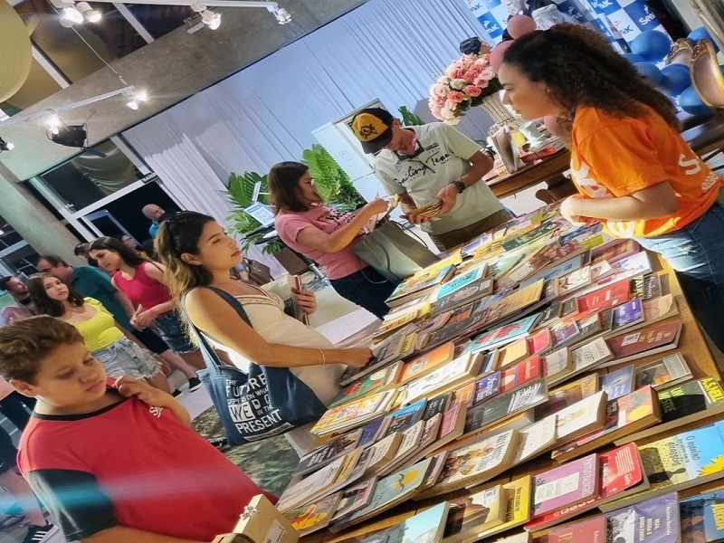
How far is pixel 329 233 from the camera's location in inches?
109

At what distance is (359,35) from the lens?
929 centimetres

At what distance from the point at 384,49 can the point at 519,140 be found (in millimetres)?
6277

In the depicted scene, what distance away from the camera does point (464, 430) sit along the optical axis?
1.40m

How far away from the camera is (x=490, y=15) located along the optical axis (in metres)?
7.99

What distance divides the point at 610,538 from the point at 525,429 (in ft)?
1.23

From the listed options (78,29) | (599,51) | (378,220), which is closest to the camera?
(599,51)

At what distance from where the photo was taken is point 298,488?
62.9 inches

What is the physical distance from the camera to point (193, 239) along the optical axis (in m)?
2.00

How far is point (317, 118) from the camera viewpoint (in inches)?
385

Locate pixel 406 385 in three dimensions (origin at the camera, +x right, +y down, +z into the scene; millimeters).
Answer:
(133, 339, 1819)

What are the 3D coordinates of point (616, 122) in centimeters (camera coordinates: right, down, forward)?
(56, -33, 135)

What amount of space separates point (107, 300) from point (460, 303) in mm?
4283

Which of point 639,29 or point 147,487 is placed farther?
point 639,29

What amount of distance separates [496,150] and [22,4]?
7.87m

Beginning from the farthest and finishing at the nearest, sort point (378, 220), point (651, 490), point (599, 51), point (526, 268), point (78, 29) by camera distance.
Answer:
point (78, 29), point (378, 220), point (526, 268), point (599, 51), point (651, 490)

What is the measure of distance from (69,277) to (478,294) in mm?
4310

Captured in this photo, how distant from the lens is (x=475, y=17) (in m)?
8.83

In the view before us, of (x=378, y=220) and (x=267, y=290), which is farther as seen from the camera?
(x=378, y=220)

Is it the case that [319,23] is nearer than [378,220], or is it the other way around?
[378,220]

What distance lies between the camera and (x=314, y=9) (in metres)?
8.87

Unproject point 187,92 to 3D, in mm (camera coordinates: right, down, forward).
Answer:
(-2651, -2720, 9344)

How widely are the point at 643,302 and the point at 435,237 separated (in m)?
1.75
